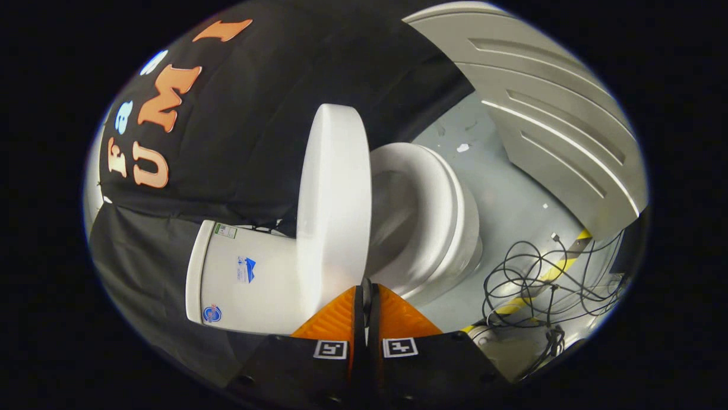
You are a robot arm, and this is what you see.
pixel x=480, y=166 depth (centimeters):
65
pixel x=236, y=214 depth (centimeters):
109
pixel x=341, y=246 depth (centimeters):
13
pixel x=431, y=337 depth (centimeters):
6
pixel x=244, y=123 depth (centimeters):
69
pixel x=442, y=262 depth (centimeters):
24
